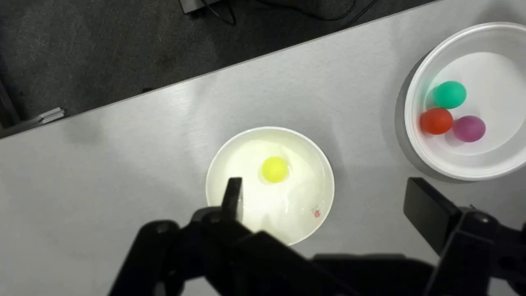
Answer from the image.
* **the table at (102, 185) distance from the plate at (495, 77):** 25 inches
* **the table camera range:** 20 inches
